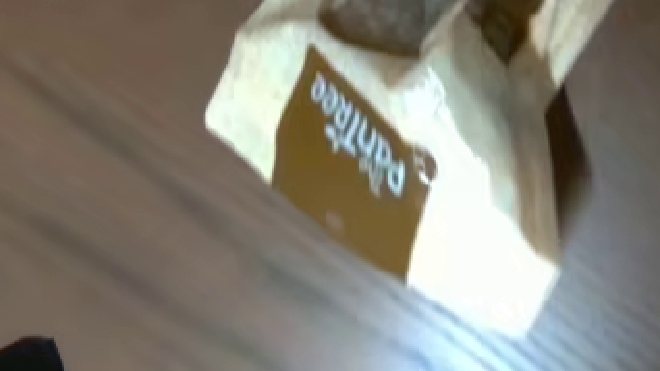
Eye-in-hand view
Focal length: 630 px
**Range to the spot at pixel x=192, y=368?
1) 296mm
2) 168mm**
1

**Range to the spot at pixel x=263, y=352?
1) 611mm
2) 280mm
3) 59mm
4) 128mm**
2

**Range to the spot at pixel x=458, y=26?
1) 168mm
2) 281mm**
1

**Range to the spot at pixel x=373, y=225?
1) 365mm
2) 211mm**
2

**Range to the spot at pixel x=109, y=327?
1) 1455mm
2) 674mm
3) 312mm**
3

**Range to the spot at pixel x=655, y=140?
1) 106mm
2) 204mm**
2

